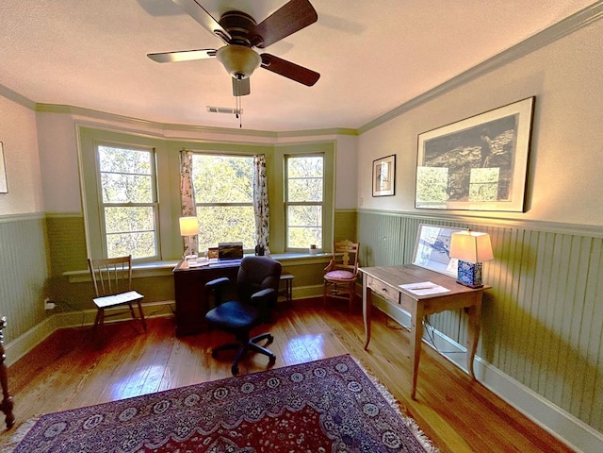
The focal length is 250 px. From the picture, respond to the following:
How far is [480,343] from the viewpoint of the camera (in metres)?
2.02

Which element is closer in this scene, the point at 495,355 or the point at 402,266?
the point at 495,355

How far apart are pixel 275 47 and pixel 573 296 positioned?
8.01ft

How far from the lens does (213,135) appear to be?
3508 mm

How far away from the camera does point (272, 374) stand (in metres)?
2.10

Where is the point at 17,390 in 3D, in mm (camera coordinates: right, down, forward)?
(-2168, 1248, 1913)

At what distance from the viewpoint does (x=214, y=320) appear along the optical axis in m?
2.16

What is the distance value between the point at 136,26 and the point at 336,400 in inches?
108

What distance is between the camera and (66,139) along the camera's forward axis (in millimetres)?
2732

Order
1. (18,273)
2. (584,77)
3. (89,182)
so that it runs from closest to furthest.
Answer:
(584,77)
(18,273)
(89,182)

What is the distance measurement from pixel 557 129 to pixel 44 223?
4553 mm

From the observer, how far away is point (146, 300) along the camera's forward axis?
10.4 ft

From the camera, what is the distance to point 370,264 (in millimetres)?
3510

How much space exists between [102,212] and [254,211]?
6.04 feet

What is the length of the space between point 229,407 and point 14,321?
2.25 meters

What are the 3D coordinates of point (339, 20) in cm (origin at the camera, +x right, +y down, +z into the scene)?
(22, -119, 145)

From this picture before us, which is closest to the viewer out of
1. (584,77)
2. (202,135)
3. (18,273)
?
(584,77)

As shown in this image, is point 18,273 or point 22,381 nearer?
point 22,381

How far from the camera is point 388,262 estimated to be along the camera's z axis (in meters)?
3.12

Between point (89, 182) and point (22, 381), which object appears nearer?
point (22, 381)

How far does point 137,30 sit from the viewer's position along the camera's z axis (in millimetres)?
1519

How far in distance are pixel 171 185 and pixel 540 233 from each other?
3.81 meters

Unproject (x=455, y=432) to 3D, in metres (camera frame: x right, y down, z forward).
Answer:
(0.96, 1.29, 1.57)
